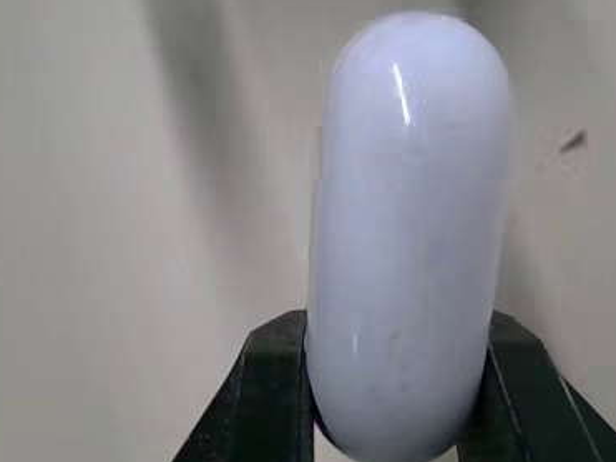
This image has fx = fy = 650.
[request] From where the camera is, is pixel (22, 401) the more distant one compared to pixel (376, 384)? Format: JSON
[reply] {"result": true}
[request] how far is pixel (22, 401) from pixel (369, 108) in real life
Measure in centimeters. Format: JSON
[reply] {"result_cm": 12.9}
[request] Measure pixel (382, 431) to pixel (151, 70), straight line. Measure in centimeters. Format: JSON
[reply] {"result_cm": 13.4}
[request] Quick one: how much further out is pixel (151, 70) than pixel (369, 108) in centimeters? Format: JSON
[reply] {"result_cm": 10.8}
